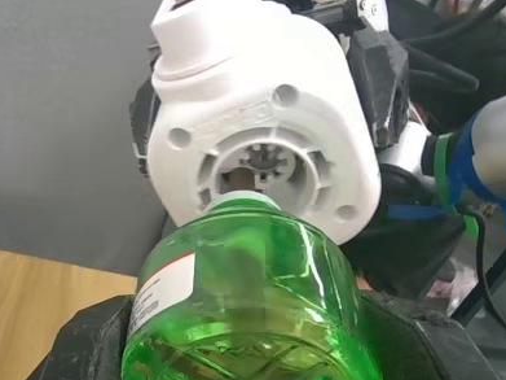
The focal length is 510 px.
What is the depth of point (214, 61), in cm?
10.7
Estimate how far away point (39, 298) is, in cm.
51.8
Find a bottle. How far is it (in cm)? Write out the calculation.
Pixel: (250, 371)
Edges: (122, 367), (359, 301)
Apparent size = sqrt((359 - 122)^2 + (367 - 301)^2) = 246 px
Physical size: about 4.1 cm
Distance = focal length * physical size / apparent size = 510 * 4.1 / 246 = 8.5 cm
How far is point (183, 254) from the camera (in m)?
0.09
